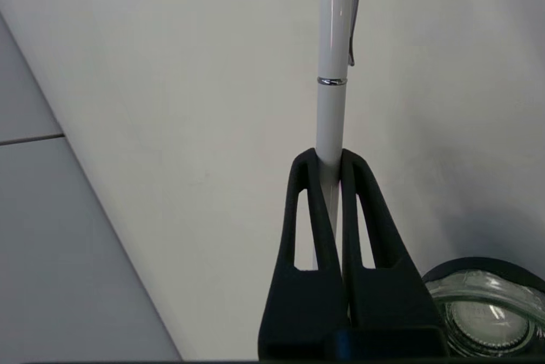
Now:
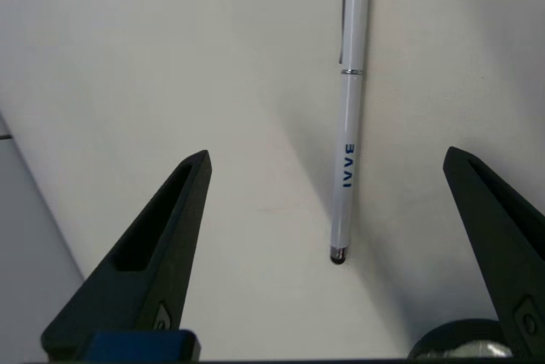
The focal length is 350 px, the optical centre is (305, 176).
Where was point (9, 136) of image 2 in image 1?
[62, 134]
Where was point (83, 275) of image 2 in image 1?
[128, 255]
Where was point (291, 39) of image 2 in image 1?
[305, 35]
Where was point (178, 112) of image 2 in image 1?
[210, 104]
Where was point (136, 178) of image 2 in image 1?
[174, 164]
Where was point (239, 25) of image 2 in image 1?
[261, 26]
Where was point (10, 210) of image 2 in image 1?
[67, 198]
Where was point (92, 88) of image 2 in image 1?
[135, 88]
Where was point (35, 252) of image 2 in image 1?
[88, 234]
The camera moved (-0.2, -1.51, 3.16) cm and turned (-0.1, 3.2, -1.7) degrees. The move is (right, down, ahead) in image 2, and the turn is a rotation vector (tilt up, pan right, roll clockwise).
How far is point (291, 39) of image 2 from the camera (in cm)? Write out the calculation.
In image 1: (305, 35)
Lens distortion: small
With the camera's turn undone = (305, 35) rotated by (0.1, -3.2, 1.7) degrees = (290, 34)
Disparity in y = 34 - 39 = -5 px, too small to triangulate
Estimated depth ≈ 16.3 cm
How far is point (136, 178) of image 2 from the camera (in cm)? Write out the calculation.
In image 1: (174, 164)
Lens distortion: small
With the camera's turn undone = (174, 164) rotated by (0.1, -3.2, 1.7) degrees = (152, 159)
Disparity in y = 159 - 178 = -19 px
Pixels from centre = 159 - 176 = -17 px
Depth = (focal length × move down - pixels from centre × move ahead) / disparity = (350 × (-1.51) - (-17) × 3.16) / (-19) = (-528.5 - (-53.72)) / (-19) = -474.78 / (-19) = 25.0 cm
